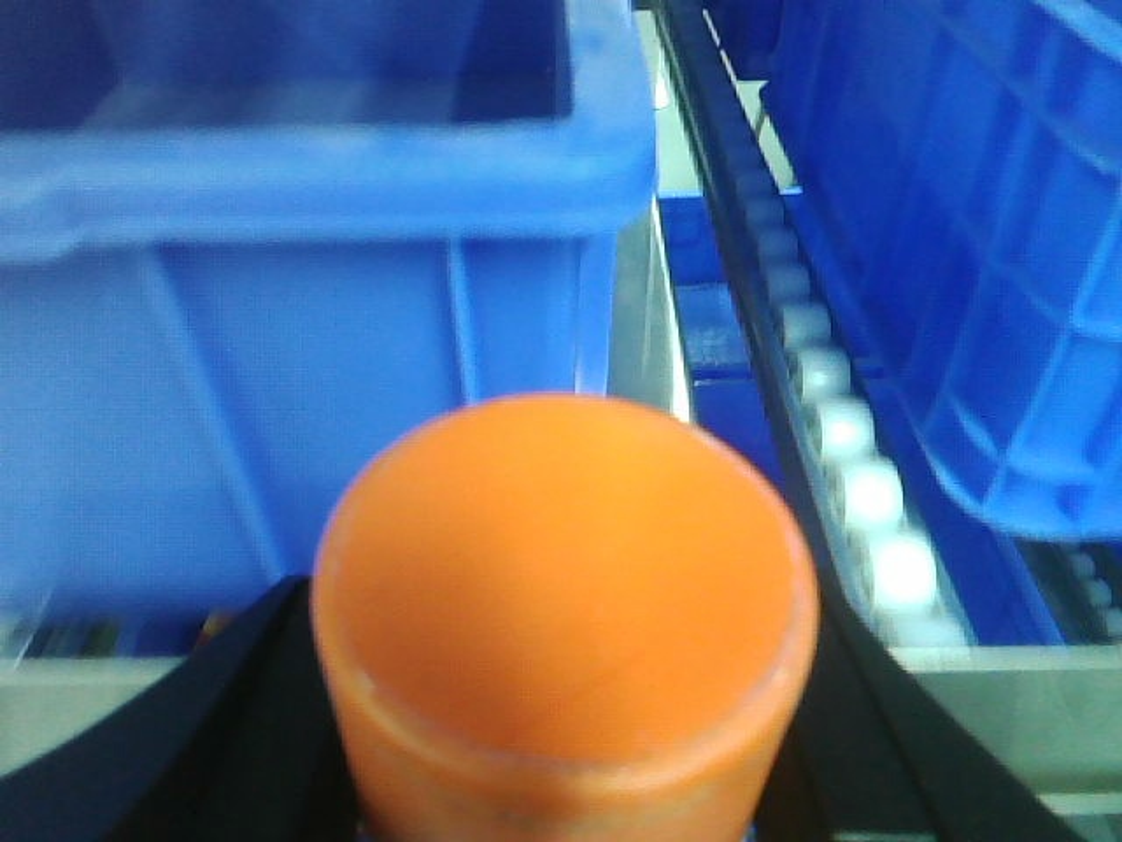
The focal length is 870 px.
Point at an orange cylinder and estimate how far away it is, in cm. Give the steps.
Pixel: (561, 581)
Endpoints: (311, 617), (817, 617)
Size in pixels = 817 − 311 = 506 px
Actual size ≈ 4.4 cm
Distance = focal length × actual size / size in pixels = 870 × 4.4 / 506 = 7.6 cm
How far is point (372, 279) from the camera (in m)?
0.187
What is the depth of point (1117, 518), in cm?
28.6
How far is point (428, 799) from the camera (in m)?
0.069
